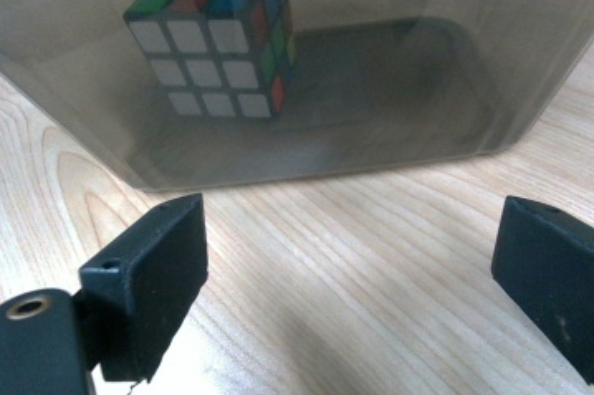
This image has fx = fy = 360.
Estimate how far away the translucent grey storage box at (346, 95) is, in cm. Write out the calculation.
True size: about 18.1 cm
Edges: (27, 95), (551, 95)
Size in the image = 551 - 27 = 524 px
Distance = focal length * true size / size in the image = 360 * 18.1 / 524 = 12.4 cm
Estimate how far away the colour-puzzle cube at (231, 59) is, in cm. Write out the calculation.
True size: about 4.4 cm
Edges: (148, 59), (293, 59)
Size in the image = 293 - 148 = 145 px
Distance = focal length * true size / size in the image = 360 * 4.4 / 145 = 10.9 cm
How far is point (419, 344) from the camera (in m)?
0.120
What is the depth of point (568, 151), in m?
0.159
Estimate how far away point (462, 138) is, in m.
0.149
